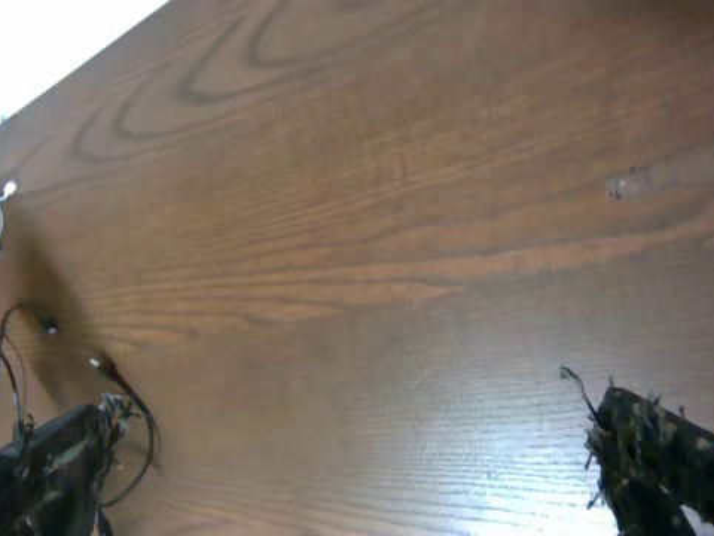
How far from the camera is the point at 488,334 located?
333mm

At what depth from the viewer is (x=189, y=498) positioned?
47.8 centimetres

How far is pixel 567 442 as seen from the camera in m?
0.309

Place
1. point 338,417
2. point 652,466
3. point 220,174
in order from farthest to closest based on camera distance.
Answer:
point 220,174 → point 338,417 → point 652,466

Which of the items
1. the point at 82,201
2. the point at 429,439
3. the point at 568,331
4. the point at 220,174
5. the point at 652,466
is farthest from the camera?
the point at 82,201

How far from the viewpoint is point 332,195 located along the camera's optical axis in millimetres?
394

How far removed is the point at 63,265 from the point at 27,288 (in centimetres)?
9.4

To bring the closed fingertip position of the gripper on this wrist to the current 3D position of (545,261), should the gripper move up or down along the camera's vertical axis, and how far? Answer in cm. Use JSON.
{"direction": "up", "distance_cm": 3.9}

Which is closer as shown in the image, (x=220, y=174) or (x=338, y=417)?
(x=338, y=417)

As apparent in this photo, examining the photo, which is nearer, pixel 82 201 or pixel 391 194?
pixel 391 194

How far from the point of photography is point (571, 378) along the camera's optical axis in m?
0.308

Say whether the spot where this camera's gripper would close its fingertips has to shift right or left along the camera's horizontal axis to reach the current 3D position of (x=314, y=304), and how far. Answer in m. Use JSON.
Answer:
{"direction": "left", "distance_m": 0.032}

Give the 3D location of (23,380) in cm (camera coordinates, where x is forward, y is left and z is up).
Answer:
(63.6, 45.5, -15.3)

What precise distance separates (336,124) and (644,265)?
0.242 meters

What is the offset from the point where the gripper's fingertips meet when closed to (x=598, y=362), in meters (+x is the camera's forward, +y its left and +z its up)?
(0.206, -0.152, -0.024)

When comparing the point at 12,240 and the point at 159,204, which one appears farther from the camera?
the point at 12,240

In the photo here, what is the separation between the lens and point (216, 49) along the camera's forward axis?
45.7 centimetres

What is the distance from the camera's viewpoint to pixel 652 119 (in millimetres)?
286

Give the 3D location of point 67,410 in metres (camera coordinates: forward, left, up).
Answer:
(0.584, 0.360, -0.177)

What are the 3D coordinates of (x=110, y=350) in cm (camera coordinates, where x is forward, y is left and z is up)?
(53.9, 28.1, -9.4)

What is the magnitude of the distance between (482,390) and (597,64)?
8.72 inches

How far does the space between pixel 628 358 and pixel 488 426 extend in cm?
9.9

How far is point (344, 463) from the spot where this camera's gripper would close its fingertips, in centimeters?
32.0

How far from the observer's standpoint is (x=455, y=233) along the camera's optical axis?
0.344 meters

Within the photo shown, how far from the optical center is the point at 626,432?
85 mm

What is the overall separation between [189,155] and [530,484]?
0.410 meters
